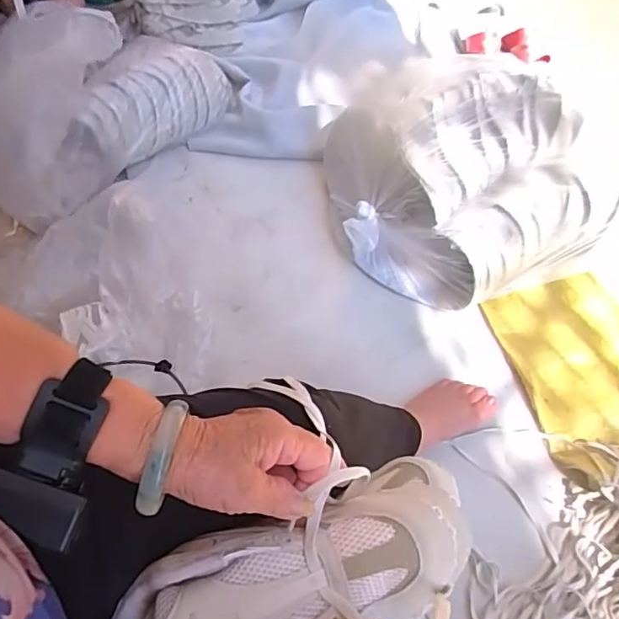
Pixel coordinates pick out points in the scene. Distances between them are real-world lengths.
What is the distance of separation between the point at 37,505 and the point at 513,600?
621mm

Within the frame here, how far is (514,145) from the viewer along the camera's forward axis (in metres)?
0.81

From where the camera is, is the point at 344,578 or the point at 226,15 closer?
the point at 344,578

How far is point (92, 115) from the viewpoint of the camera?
3.064ft

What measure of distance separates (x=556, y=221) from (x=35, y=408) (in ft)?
2.63

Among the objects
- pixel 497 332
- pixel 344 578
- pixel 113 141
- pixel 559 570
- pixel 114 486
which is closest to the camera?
pixel 344 578

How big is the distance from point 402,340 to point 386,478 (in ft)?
1.44

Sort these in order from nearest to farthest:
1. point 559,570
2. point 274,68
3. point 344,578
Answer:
point 344,578 < point 559,570 < point 274,68

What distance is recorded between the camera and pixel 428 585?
1.124 ft

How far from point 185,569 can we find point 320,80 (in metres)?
1.06

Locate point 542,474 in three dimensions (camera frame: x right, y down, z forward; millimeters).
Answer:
(332, 235, 750)

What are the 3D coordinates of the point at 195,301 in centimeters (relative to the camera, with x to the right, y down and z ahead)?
(-16.7, -1.2, 76.3)

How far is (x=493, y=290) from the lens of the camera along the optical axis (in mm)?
856

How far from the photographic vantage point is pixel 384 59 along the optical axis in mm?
1260

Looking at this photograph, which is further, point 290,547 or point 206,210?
point 206,210

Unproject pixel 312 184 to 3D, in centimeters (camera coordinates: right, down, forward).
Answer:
(0.5, -24.7, 103.5)

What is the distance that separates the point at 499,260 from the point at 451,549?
1.854 feet

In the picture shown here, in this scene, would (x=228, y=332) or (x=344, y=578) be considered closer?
(x=344, y=578)

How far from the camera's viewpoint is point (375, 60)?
4.158 feet

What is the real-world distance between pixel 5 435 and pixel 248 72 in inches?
42.03

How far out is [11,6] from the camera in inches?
41.62

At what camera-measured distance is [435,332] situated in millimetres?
860

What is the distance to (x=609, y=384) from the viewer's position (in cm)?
82.6
